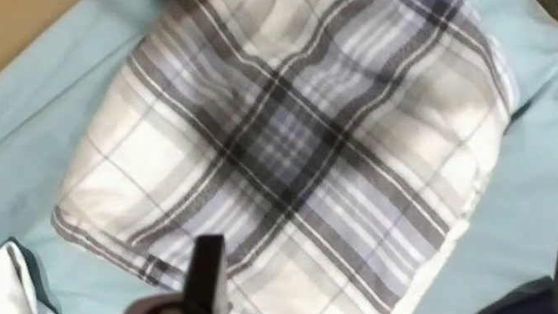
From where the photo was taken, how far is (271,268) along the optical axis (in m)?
0.346

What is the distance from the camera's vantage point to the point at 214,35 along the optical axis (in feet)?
1.166

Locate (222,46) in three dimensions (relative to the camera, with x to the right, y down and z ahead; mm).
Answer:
(-33, -64, 358)

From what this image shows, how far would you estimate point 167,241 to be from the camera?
0.354 metres

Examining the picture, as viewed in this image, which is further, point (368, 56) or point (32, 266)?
point (32, 266)

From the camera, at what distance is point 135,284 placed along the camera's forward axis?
417 millimetres

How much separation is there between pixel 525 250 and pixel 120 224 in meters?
0.258

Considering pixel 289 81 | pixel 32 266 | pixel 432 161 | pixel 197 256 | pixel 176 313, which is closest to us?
pixel 176 313

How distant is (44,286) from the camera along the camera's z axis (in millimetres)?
426

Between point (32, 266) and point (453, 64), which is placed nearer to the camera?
point (453, 64)

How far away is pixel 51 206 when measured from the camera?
413 mm

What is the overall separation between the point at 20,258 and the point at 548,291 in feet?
1.152

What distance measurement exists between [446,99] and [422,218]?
0.066 m

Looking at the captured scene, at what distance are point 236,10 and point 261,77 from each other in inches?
1.56

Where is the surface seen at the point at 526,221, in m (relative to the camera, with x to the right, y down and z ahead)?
(0.161, 0.042, 0.394)

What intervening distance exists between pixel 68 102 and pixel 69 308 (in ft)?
0.476

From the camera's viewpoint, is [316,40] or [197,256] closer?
[197,256]

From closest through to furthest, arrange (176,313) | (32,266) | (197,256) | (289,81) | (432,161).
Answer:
1. (176,313)
2. (197,256)
3. (432,161)
4. (289,81)
5. (32,266)

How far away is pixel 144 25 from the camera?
0.403 m

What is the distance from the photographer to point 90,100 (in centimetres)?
39.7

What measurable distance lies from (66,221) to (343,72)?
0.616 feet

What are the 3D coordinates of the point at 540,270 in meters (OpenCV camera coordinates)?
(0.170, 0.074, 0.394)

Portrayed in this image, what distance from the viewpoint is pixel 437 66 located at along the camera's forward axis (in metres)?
0.341
